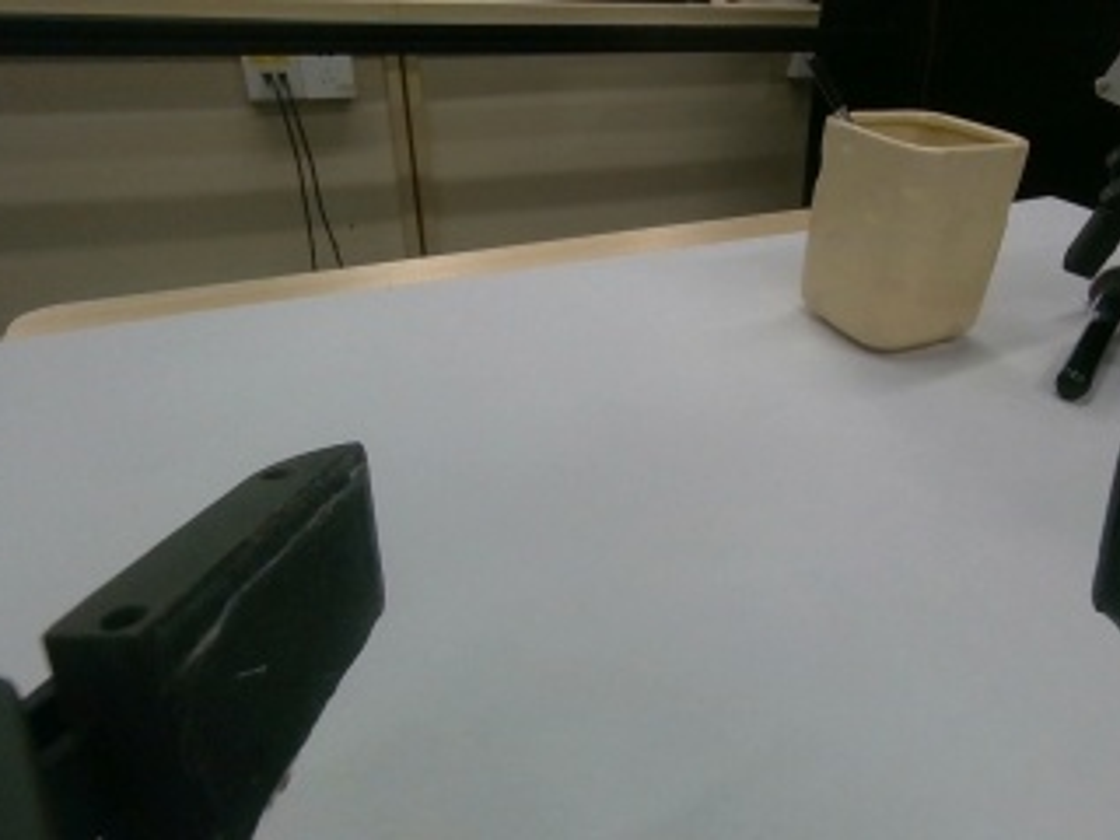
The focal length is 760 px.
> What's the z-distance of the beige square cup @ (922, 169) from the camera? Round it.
14 inches.
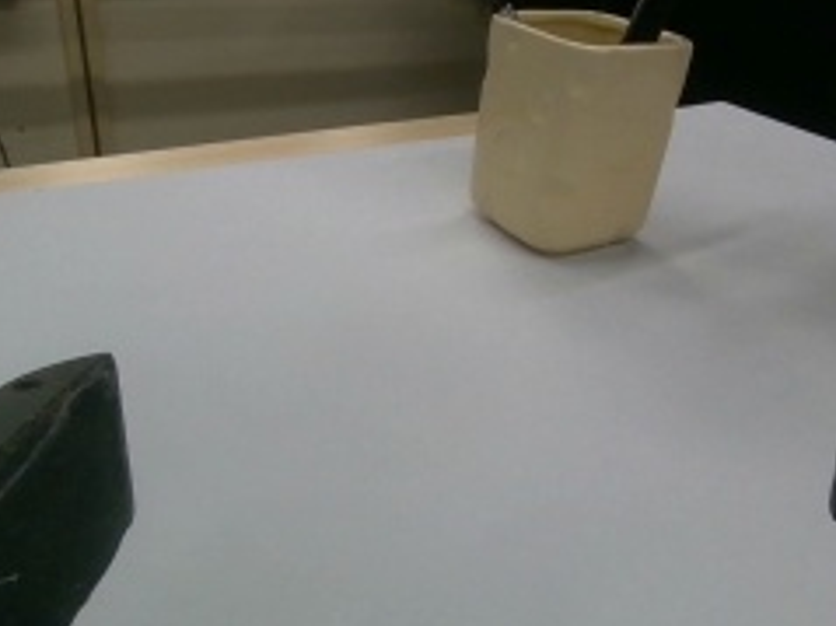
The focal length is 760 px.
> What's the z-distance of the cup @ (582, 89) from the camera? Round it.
14 inches.
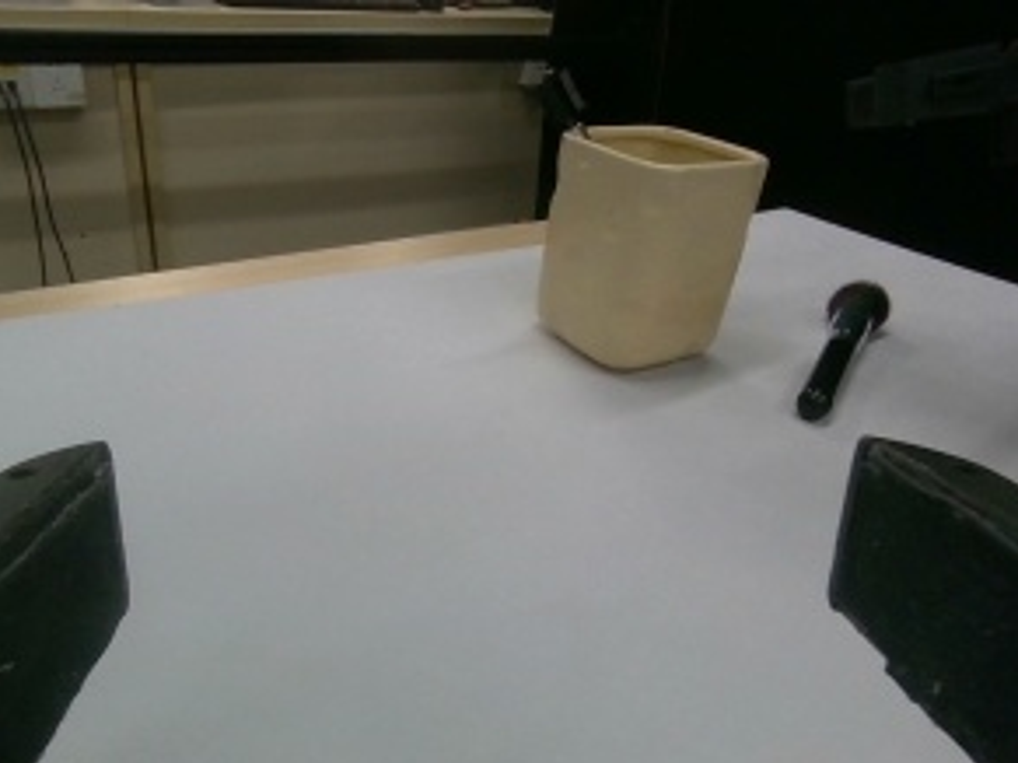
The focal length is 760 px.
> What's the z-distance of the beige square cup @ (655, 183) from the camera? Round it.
13 inches.
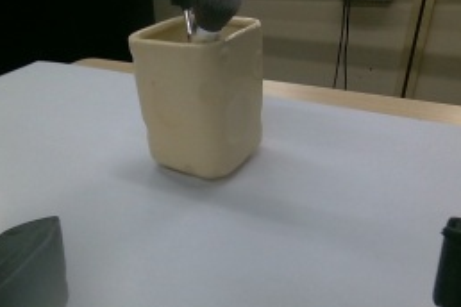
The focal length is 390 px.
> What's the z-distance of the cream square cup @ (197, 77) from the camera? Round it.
10 inches.
